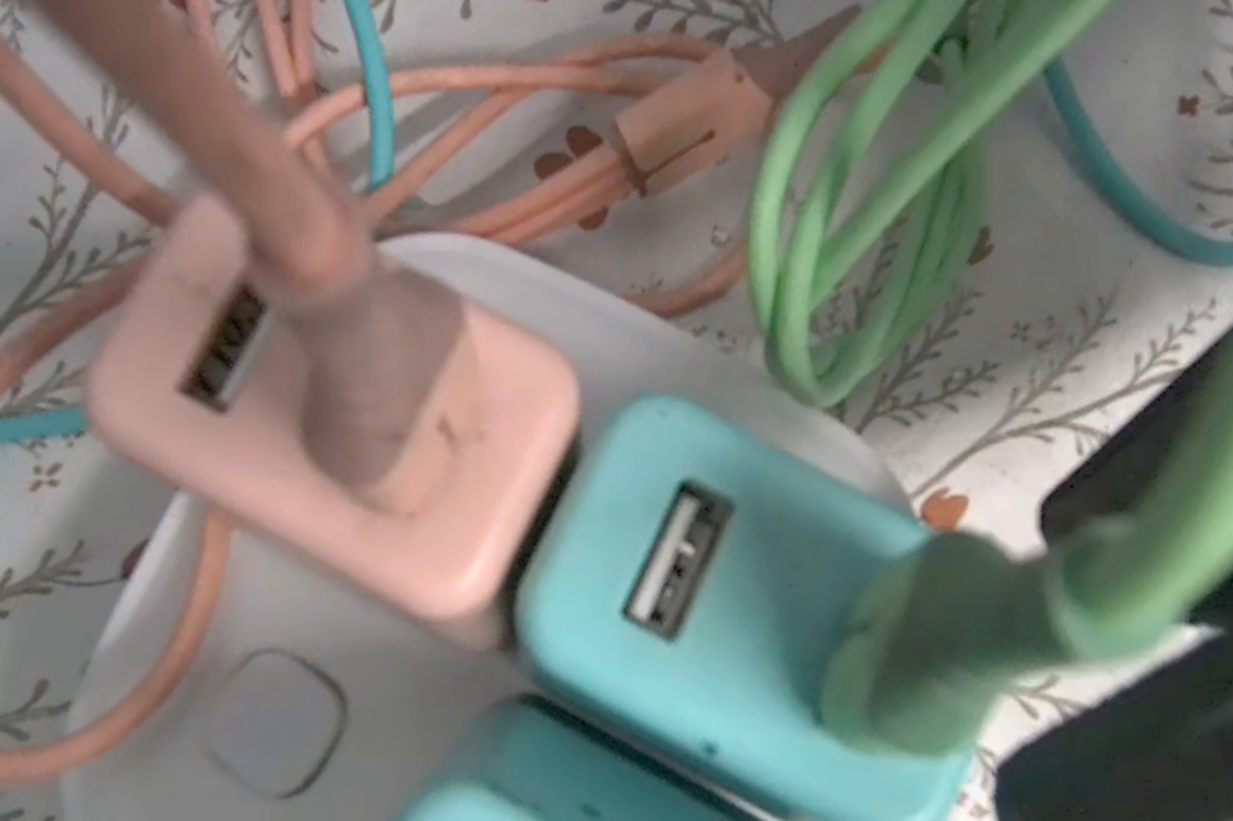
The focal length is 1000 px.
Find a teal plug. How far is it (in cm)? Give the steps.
Position in the image: (702, 570)
Edge pixels: (695, 774), (844, 487)
Size in the image = sqrt((844 - 695)^2 + (774 - 487)^2) = 323 px
Actual size ≈ 2.6 cm
Depth = focal length * actual size / size in the image = 1000 * 2.6 / 323 = 8.0 cm
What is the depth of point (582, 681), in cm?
8.4
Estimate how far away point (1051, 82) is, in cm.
17.9
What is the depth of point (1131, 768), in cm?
7.8
